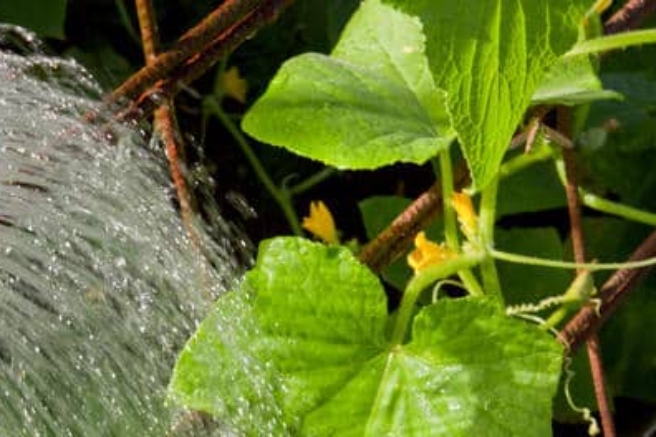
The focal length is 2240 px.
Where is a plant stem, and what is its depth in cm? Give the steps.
Pixel: (451, 219)
Edges: (439, 153), (471, 293)
Apparent size = √((471 - 439)² + (293 - 153)²) = 144 px
True size ≈ 5.5 cm
Depth = focal length × true size / apparent size = 2240 × 5.5 / 144 = 85.6 cm
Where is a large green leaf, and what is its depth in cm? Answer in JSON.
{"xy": [376, 394], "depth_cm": 80.5}
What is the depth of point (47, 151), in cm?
80.9
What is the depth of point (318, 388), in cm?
79.9
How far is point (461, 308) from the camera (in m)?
0.799
